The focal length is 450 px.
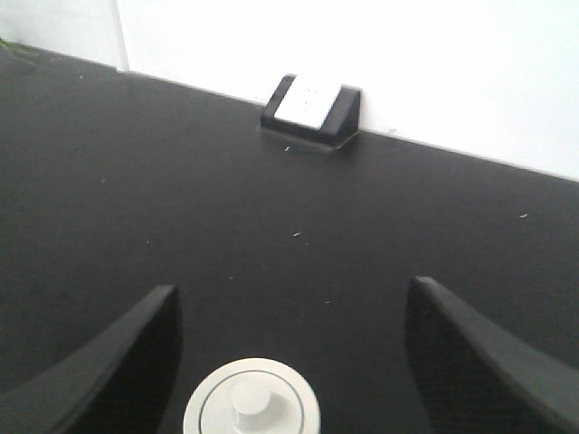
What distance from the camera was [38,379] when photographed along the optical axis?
0.253 feet

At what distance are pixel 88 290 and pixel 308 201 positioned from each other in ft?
0.93

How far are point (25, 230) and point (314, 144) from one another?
16.54 inches

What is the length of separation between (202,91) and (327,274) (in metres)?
0.58

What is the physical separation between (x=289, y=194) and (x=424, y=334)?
1.643ft

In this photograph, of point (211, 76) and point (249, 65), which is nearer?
point (249, 65)

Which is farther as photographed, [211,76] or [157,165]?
[211,76]

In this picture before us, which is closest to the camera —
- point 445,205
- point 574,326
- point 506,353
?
point 506,353

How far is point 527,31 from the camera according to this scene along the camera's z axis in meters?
0.57

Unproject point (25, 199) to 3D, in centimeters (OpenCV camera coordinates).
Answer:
(-35.1, -0.4, 60.1)

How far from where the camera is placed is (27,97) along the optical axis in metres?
0.90

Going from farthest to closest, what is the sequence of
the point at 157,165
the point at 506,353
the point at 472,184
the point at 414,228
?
1. the point at 157,165
2. the point at 472,184
3. the point at 414,228
4. the point at 506,353

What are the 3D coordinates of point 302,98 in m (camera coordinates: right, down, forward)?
(0.022, -0.174, 0.744)

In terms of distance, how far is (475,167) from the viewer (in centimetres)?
65.8

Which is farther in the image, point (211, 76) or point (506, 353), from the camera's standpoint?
point (211, 76)

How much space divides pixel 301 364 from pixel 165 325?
0.31 m

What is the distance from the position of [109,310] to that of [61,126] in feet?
1.56

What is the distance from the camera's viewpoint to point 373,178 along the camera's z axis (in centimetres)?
63.7

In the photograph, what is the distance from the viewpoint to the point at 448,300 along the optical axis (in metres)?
0.10

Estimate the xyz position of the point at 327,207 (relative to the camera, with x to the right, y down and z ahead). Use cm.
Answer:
(5.0, 0.7, 58.1)

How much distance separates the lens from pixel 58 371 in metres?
0.08

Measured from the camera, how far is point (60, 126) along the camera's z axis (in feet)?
2.58

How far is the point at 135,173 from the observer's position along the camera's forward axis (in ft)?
2.15
